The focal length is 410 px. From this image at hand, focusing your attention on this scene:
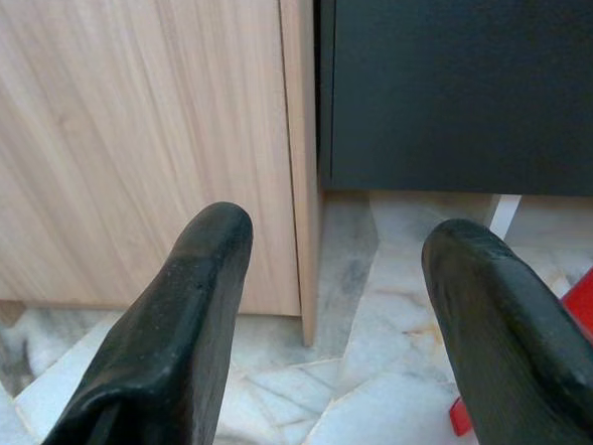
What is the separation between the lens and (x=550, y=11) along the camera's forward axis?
1.556 feet

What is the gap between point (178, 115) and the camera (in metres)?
0.429

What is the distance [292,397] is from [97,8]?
58.1 cm

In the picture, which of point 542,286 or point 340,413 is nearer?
point 542,286

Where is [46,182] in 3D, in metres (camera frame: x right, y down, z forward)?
(-0.312, -0.050, 0.518)

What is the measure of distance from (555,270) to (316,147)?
0.579m

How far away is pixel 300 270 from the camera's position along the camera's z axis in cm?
58.3

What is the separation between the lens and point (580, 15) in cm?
47.3

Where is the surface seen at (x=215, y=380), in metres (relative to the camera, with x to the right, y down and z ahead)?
(-0.015, 0.029, 0.075)

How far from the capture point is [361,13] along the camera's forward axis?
49.5 centimetres

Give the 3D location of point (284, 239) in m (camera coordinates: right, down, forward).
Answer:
(-0.016, 0.022, 0.542)

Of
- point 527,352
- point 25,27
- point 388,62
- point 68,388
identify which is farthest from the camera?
point 68,388

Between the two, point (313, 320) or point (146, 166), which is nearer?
point (146, 166)

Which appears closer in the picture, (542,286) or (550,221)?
(542,286)

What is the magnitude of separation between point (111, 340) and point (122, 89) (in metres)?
0.413

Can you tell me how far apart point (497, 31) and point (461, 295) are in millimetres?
528

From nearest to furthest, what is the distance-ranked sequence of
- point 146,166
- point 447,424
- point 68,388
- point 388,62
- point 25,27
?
point 25,27
point 146,166
point 388,62
point 447,424
point 68,388

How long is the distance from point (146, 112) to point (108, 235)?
0.222 m

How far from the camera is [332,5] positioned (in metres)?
0.489

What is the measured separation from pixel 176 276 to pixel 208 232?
0.77 inches

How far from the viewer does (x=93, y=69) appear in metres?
0.404

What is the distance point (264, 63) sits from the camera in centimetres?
38.1

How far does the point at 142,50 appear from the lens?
1.262 ft
